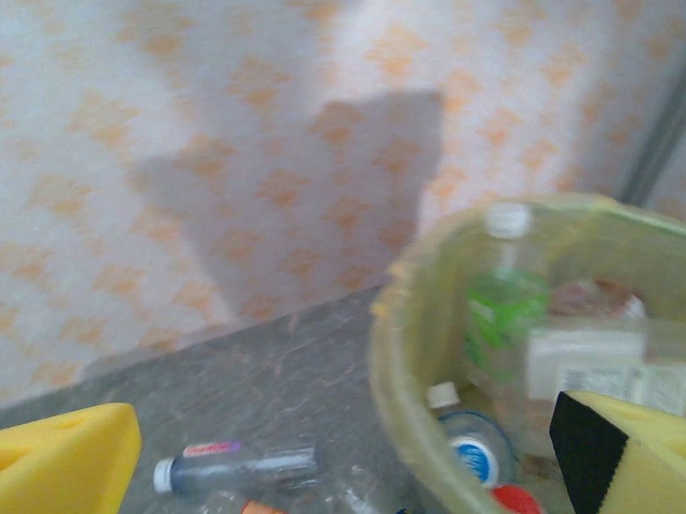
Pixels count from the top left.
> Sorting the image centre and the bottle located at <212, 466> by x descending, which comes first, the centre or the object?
The centre.
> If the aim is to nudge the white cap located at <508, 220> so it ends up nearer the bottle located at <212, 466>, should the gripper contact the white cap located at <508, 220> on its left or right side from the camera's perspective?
Right.
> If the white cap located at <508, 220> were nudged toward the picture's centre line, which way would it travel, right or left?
Left.
